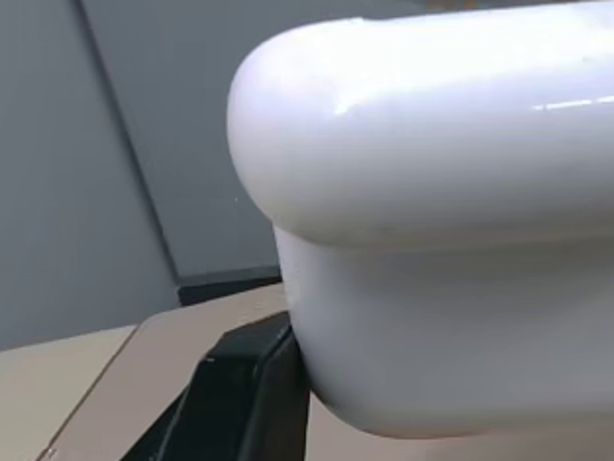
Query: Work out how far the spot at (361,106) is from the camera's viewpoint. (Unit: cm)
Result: Around 6.8 cm
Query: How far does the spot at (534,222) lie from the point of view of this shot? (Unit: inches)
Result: Around 2.7 in
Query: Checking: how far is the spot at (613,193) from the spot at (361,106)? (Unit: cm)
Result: Around 2.4 cm
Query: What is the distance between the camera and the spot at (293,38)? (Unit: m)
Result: Around 0.072 m
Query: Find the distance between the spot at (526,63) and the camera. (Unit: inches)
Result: Around 2.6 in
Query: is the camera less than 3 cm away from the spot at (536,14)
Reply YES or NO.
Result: NO
